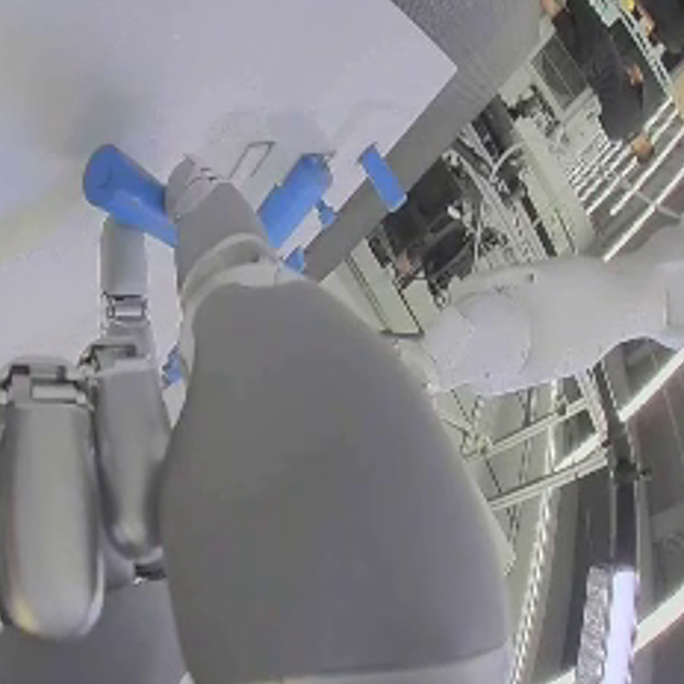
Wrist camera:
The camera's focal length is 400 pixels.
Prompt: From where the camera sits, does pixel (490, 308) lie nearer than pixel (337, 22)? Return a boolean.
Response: false

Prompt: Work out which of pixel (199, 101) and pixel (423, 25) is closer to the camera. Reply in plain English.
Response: Out of pixel (199, 101) and pixel (423, 25), closest to the camera is pixel (199, 101).

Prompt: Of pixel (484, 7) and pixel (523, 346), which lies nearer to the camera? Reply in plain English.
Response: Of the two, pixel (484, 7) and pixel (523, 346), the one nearest the camera is pixel (484, 7).

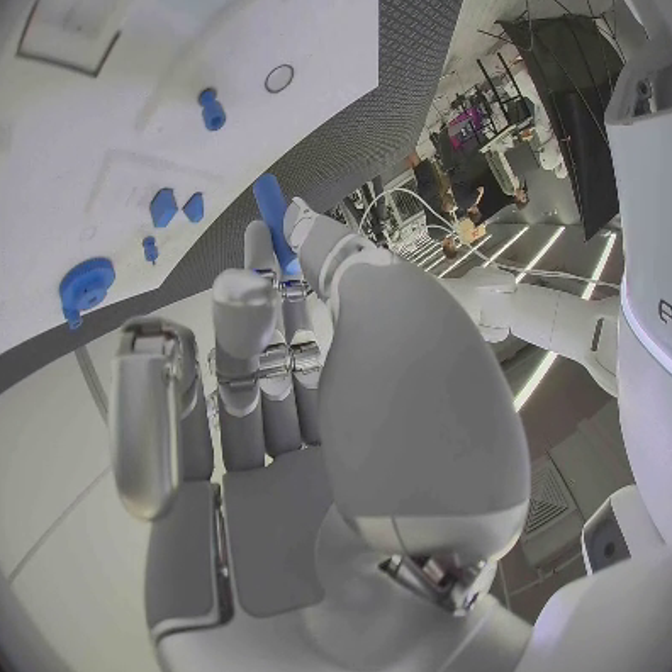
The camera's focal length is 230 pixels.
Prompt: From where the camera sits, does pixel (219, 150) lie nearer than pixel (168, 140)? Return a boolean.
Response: false

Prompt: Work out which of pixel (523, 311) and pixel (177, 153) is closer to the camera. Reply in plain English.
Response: Out of pixel (523, 311) and pixel (177, 153), closest to the camera is pixel (177, 153).

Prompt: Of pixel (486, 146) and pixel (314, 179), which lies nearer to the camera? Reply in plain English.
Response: Of the two, pixel (486, 146) and pixel (314, 179), the one nearest the camera is pixel (314, 179).

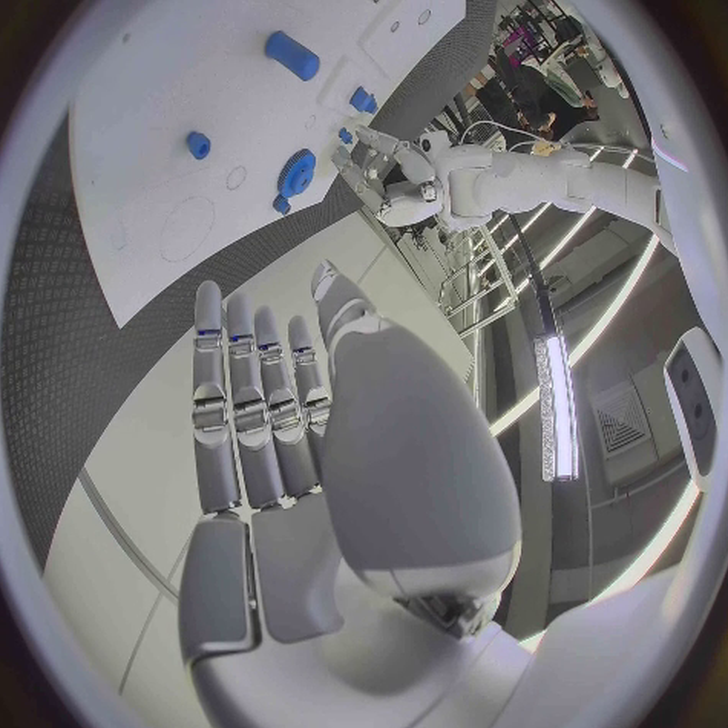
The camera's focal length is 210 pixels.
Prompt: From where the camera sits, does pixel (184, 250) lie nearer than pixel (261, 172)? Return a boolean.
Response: true

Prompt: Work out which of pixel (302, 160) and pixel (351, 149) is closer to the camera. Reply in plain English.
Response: Out of pixel (302, 160) and pixel (351, 149), closest to the camera is pixel (302, 160).

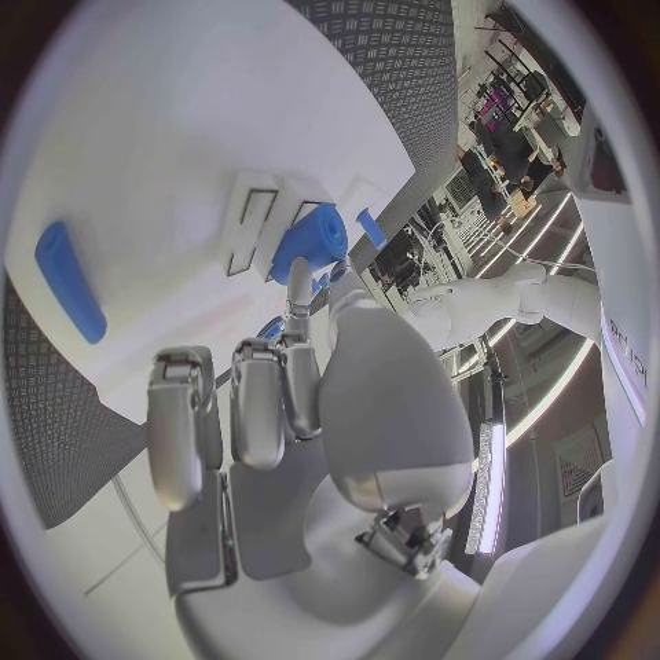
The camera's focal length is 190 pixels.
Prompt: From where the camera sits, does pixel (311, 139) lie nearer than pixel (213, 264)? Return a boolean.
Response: true

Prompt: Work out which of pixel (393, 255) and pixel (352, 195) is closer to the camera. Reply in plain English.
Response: Out of pixel (393, 255) and pixel (352, 195), closest to the camera is pixel (352, 195).

